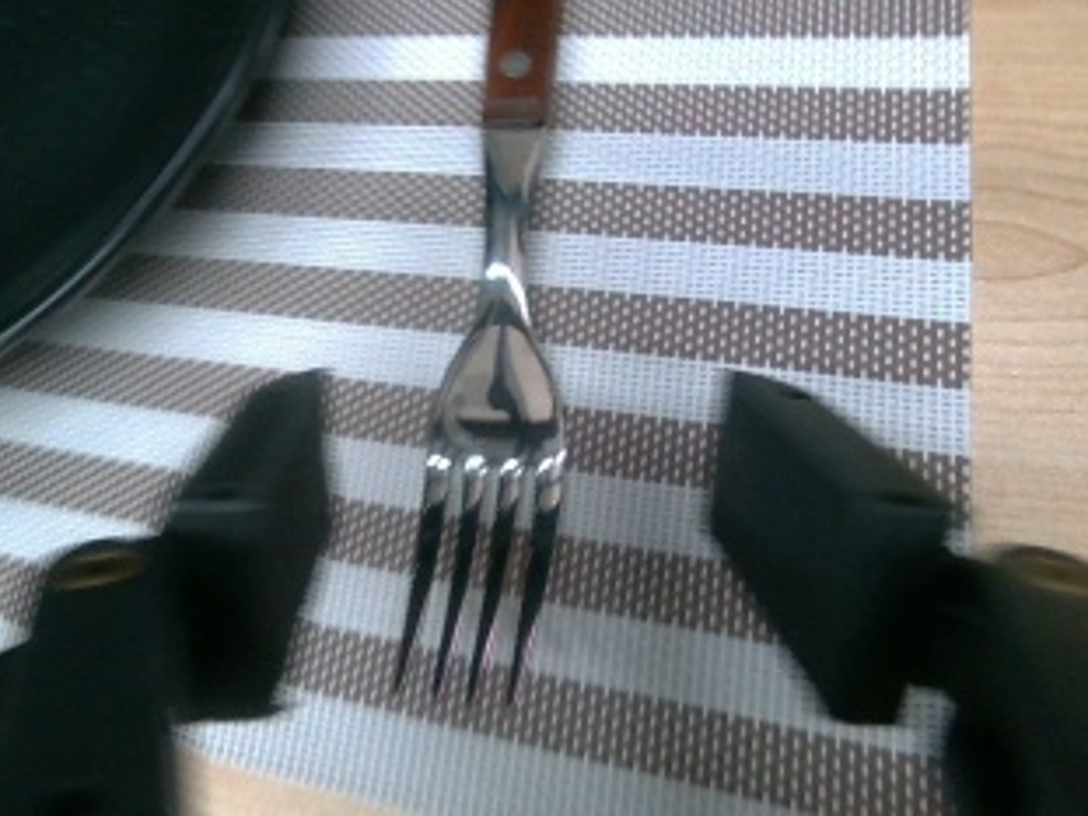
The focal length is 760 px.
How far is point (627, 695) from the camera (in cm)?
12.1
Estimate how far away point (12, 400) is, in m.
0.164
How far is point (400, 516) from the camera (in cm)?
13.8
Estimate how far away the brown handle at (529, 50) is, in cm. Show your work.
True span ≈ 1.3 cm
Opposite edges: (491, 48), (554, 52)
Apparent span = √((554 − 491)² + (52 − 48)²) = 63 px
Distance = focal length × true span / apparent span = 760 × 1.3 / 63 = 15.7 cm
